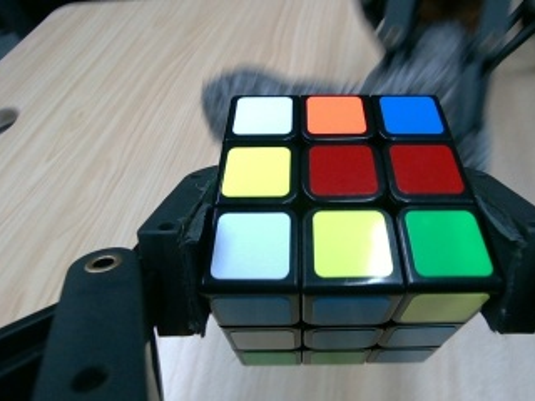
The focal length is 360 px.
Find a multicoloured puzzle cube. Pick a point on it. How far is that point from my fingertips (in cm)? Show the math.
Where the fingertips would meet: at (343, 207), depth ≈ 11.2 cm
Multicoloured puzzle cube: at (351, 274), depth ≈ 7.4 cm
Ahead = object depth - fingertip depth = 7.4 - 11.2 = -3.8 cm
Right of the fingertips ≈ -0.2 cm
Down from the fingertips ≈ 1.3 cm
Straight-line distance = √(ahead² + right² + down²) = √((-3.8)² + (-0.2)² + 1.3²) = 4.0 cm
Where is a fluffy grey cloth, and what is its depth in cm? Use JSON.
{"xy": [425, 72], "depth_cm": 13.4}
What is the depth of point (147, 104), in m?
0.347
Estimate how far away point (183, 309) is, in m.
0.077
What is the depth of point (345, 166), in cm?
8.9
